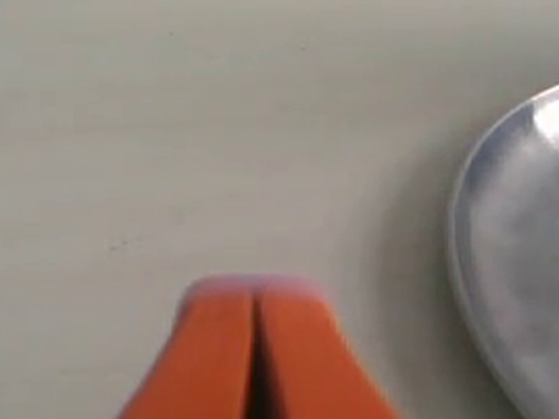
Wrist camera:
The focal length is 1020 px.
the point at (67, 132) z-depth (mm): 419
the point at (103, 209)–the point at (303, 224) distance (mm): 75
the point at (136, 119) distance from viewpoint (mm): 427
